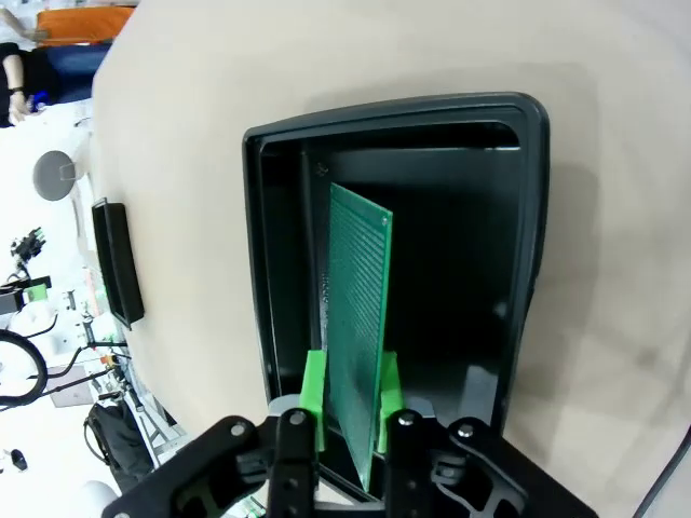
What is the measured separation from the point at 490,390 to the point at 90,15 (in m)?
2.447

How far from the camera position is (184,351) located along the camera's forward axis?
41.1 cm

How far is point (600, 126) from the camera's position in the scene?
96mm

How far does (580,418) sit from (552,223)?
0.247ft

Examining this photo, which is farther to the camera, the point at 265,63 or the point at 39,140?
the point at 39,140

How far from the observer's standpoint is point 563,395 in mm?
125

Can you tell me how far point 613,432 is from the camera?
112 millimetres

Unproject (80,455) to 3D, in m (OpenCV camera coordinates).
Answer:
(-2.089, 1.472, 2.278)

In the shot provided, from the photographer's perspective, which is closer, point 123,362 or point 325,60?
point 325,60

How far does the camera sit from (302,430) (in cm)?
10.1

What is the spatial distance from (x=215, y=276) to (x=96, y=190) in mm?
503

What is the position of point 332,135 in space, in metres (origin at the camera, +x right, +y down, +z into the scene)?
(-0.005, -0.053, 0.146)

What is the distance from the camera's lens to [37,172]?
1.369m

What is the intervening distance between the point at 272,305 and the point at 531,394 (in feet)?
0.430

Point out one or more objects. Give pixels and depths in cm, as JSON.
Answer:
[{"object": "black ESD tray", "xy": [529, 216], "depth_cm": 9.5}]

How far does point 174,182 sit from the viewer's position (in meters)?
0.324

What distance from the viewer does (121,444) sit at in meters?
1.490

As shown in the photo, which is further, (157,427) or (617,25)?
(157,427)
